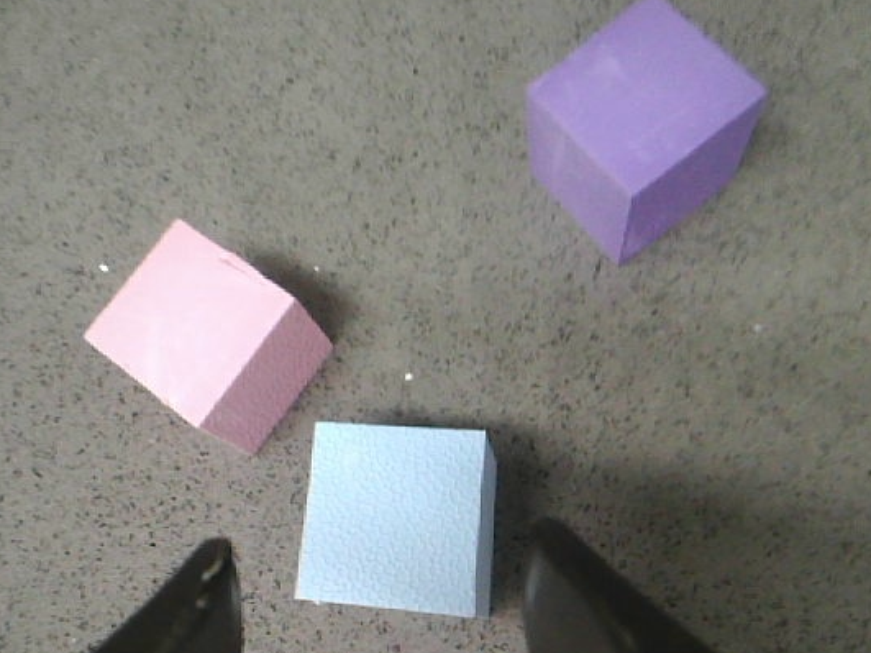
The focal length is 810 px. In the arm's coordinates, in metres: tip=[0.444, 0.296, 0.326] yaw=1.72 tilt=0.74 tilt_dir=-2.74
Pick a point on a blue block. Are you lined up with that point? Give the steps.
Blue block: pixel (402, 496)
Going straight down, the gripper lands at: (516, 636)
Offset right in the image ~ -0.029 m
Offset up in the image ~ 0.043 m
Image right, in the arm's axes = (cos(yaw), sin(yaw)) = (cos(1.72), sin(1.72)) = (-0.149, 0.989)
Image up, in the arm's axes = (-sin(yaw), cos(yaw)) = (-0.989, -0.149)
Move = offset right * image right + offset up * image up = -0.029 * (-0.149, 0.989) + 0.043 * (-0.989, -0.149) = (-0.038, -0.035) m
Goal = tip + move = (0.444, 0.296) + (-0.038, -0.035) = (0.406, 0.261) m
Length of the move = sqrt((-0.038)**2 + (-0.035)**2) = 0.052 m
Lined up (within 0.02 m)? 0.052 >= 0.02, so no
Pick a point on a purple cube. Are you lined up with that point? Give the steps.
Purple cube: pixel (643, 118)
Going straight down, the gripper lands at: (516, 636)
Offset right in the image ~ 0.062 m
Offset up in the image ~ 0.172 m
Image right, in the arm's axes = (cos(yaw), sin(yaw)) = (cos(1.72), sin(1.72)) = (-0.149, 0.989)
Image up, in the arm's axes = (-sin(yaw), cos(yaw)) = (-0.989, -0.149)
Move = offset right * image right + offset up * image up = 0.062 * (-0.149, 0.989) + 0.172 * (-0.989, -0.149) = (-0.179, 0.036) m
Goal = tip + move = (0.444, 0.296) + (-0.179, 0.036) = (0.265, 0.332) m
Length of the move = sqrt((-0.179)**2 + 0.036**2) = 0.183 m
Lined up (within 0.02 m)? 0.183 >= 0.02, so no
